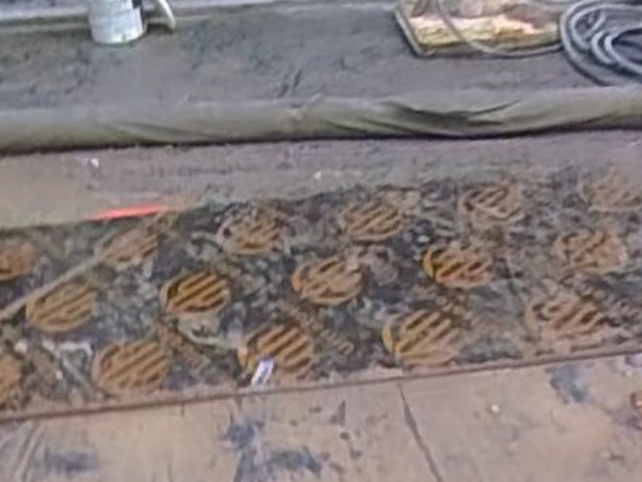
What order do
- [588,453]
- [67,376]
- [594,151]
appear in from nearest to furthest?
1. [588,453]
2. [67,376]
3. [594,151]

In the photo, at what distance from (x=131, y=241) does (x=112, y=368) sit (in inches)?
13.35

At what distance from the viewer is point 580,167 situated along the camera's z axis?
174.3 cm

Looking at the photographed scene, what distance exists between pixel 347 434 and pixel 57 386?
1.412ft

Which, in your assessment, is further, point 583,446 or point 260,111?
point 260,111

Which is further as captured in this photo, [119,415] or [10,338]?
[10,338]

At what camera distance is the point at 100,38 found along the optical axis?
111.28 inches

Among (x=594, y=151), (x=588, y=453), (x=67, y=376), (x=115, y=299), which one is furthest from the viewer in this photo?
(x=594, y=151)

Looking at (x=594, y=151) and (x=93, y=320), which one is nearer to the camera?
(x=93, y=320)

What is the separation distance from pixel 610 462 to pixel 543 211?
1.875ft

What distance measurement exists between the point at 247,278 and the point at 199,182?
0.455 metres

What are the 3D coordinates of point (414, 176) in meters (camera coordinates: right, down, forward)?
(0.189, -0.132, 1.774)

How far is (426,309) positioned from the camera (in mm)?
1365

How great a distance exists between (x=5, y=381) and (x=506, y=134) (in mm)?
1189

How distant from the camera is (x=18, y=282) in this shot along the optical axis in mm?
1486

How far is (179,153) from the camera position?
6.464 feet

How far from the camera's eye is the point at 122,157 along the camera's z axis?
1.942 metres

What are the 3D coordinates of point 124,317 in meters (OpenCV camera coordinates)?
(-0.319, 0.124, 1.386)

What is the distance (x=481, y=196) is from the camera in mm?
1647

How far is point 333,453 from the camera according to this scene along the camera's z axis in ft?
3.787

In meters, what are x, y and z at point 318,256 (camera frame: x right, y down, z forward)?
(-0.005, 0.026, 1.511)

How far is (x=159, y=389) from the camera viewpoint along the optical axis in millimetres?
1249

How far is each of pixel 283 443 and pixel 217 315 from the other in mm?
284
